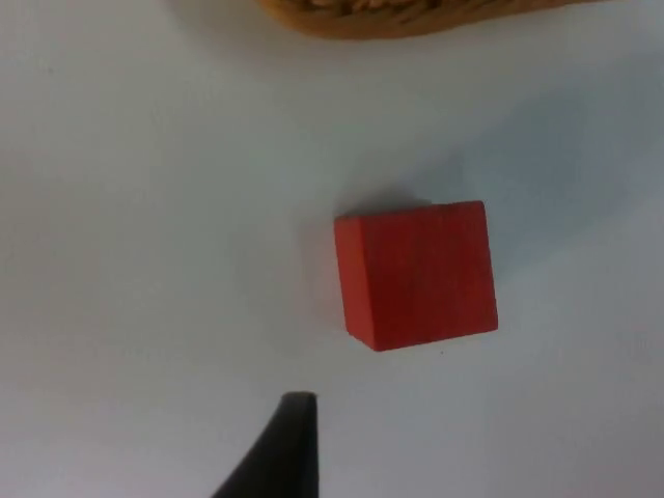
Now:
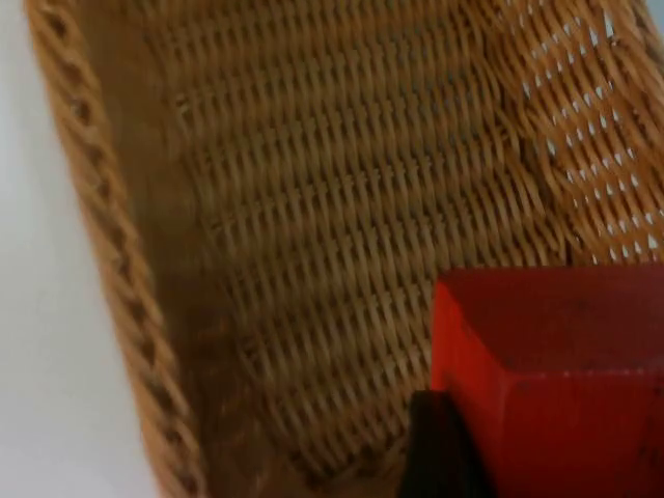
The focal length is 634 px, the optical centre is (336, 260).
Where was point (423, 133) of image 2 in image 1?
out of view
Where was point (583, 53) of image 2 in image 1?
out of view
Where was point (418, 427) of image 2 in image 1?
on the gripper
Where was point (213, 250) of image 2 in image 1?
out of view
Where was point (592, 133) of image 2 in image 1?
out of view
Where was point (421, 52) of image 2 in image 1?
out of view
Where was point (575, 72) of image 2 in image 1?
out of view
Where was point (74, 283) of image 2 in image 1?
out of view
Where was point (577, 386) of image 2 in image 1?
moved
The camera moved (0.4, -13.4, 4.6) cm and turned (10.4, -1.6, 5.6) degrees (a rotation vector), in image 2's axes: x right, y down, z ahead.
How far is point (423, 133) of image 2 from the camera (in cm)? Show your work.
Match in image 1: out of view, so can't triangulate
Depth: about 25.8 cm
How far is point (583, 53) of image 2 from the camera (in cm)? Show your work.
Match in image 1: out of view, so can't triangulate
Depth: about 23.3 cm
